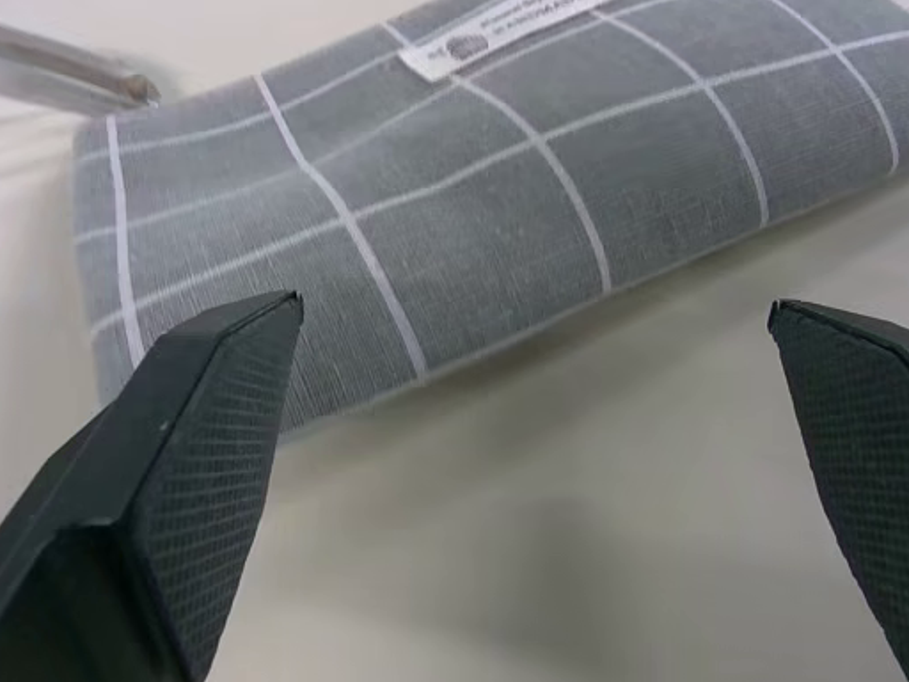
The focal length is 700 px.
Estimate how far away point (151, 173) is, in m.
0.173
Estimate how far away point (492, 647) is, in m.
0.116
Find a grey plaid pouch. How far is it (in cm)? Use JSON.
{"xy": [746, 87], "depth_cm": 15.2}
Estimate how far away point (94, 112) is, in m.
0.218
